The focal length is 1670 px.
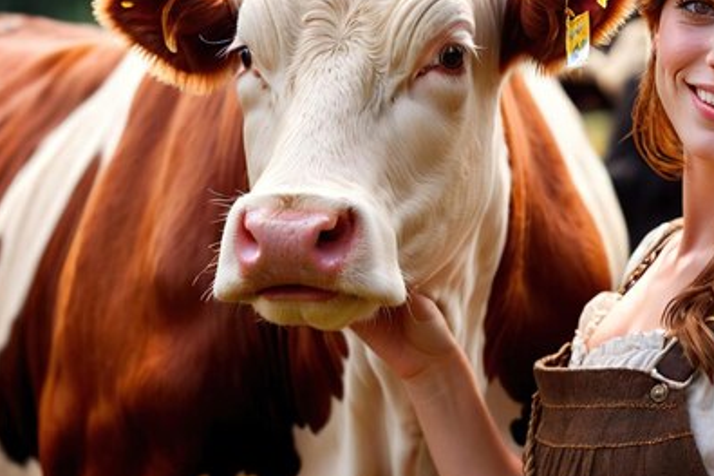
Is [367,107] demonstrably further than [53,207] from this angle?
No

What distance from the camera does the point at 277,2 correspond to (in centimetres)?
299

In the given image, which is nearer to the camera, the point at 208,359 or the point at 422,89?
the point at 422,89

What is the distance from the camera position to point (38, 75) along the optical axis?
5.00 m

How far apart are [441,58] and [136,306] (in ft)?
3.30

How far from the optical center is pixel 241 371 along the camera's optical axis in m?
3.53

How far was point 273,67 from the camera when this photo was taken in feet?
9.85

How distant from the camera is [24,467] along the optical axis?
4222 mm

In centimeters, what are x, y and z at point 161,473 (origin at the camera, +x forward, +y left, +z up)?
(354, 41, -49)

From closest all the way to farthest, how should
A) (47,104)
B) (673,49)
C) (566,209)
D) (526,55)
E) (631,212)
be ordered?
(673,49)
(526,55)
(566,209)
(47,104)
(631,212)

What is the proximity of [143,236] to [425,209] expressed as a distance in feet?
3.08

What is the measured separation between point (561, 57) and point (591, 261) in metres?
0.88

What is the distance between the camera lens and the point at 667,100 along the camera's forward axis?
8.54ft

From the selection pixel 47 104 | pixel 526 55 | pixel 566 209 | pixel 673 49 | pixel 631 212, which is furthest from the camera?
pixel 631 212

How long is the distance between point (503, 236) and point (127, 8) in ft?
3.05

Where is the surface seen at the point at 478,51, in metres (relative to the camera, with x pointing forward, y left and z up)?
(3.13, -0.23, 0.35)

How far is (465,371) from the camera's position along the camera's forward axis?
10.2 ft

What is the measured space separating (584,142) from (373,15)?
75.4 inches

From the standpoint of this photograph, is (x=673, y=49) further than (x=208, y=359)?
No

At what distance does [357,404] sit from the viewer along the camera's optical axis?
11.5 ft

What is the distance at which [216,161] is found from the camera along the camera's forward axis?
3659 mm

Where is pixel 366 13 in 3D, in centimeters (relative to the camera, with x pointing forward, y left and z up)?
(294, -2, 40)

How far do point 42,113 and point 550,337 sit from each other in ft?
5.67
